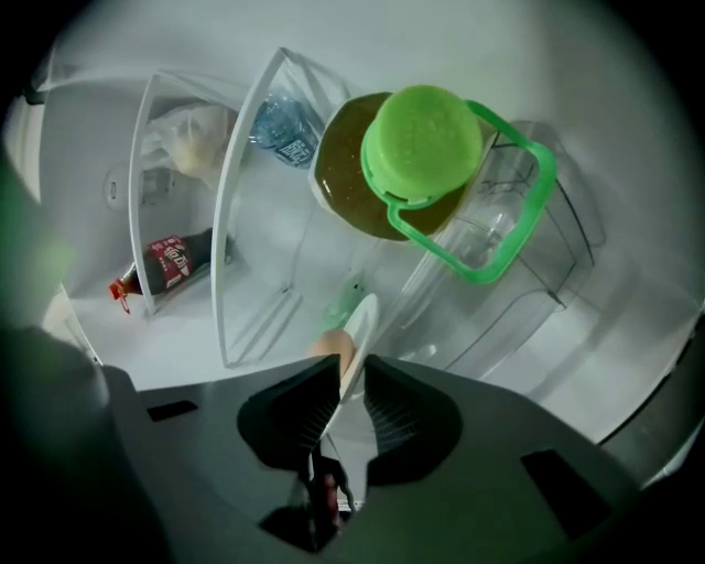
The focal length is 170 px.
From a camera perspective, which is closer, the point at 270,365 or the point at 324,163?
the point at 324,163

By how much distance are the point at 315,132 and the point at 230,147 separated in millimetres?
174

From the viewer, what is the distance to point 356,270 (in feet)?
1.405

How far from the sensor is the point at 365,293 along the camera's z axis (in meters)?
0.321

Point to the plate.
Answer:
[362, 329]

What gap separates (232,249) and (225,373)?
0.357m

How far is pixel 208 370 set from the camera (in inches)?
8.18

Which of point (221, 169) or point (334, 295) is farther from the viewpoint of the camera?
point (334, 295)

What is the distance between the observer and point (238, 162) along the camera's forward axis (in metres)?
0.105

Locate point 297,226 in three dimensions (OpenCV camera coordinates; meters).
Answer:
(-0.135, -0.122, 0.394)

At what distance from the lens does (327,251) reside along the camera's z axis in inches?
16.32

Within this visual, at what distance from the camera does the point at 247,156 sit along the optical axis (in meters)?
0.313

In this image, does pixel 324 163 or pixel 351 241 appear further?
pixel 351 241

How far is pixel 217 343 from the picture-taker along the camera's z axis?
0.614 ft

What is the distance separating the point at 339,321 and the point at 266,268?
27.6 cm

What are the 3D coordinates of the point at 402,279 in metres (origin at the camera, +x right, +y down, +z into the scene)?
(0.097, 0.007, 0.317)

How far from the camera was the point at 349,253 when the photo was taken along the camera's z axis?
1.354ft

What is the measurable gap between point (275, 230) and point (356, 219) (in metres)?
0.381
